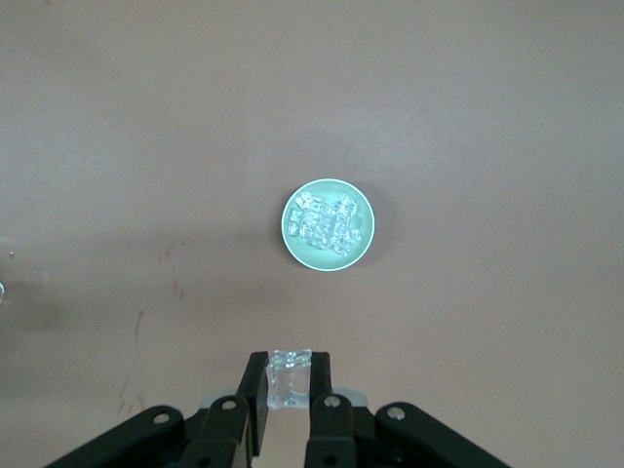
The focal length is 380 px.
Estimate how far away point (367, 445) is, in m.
0.106
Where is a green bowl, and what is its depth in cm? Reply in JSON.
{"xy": [332, 189], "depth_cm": 56.6}
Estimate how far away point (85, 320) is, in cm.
62.0
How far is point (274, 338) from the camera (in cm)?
62.4
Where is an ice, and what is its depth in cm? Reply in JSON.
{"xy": [289, 366], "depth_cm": 15.1}
